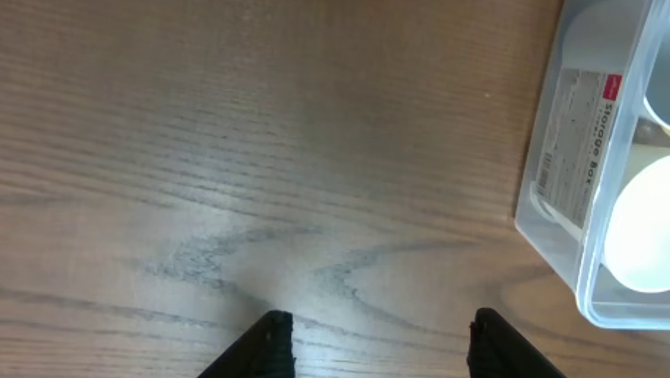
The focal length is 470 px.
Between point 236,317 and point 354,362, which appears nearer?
point 236,317

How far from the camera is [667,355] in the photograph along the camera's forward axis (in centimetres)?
37.5

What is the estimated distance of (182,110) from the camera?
10.66 inches

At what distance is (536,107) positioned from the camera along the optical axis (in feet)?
0.96

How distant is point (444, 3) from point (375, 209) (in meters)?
0.13

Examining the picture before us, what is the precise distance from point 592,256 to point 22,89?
11.96 inches

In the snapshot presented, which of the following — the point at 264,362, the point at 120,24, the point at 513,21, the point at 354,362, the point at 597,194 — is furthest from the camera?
the point at 354,362

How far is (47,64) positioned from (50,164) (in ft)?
0.18

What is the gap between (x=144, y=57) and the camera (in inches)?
10.24

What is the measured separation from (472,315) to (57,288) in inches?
10.58

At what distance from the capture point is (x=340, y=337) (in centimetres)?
33.0

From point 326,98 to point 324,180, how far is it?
0.05 meters

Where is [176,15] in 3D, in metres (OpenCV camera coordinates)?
(-0.084, -0.093, 0.255)

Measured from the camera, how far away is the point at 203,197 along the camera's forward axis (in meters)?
0.29

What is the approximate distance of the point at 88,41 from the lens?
0.835 feet

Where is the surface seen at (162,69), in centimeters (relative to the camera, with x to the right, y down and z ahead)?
(-9.4, -6.5, 26.3)

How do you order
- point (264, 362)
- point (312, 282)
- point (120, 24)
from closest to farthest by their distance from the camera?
point (264, 362)
point (120, 24)
point (312, 282)

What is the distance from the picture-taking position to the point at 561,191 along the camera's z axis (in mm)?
253

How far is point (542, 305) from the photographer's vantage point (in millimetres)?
343

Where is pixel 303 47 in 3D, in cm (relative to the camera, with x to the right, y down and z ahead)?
(-1.7, -8.0, 26.7)

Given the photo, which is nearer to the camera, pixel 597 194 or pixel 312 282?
pixel 597 194

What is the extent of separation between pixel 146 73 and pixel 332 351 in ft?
0.70

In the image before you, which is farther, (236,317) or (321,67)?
(236,317)
